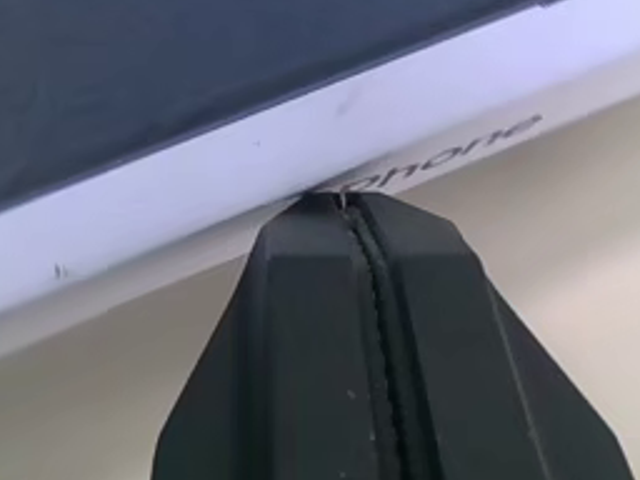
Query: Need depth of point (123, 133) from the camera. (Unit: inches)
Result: I'd say 3.5 inches.
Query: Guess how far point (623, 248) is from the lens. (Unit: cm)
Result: Somewhere near 14.8 centimeters.
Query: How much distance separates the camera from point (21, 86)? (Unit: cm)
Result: It's roughly 8.7 centimeters from the lens.
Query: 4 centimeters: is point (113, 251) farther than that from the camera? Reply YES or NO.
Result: YES.
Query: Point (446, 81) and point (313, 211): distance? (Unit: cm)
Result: They're about 1.9 centimeters apart.
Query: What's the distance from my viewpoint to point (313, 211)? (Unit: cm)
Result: About 8.8 centimeters.
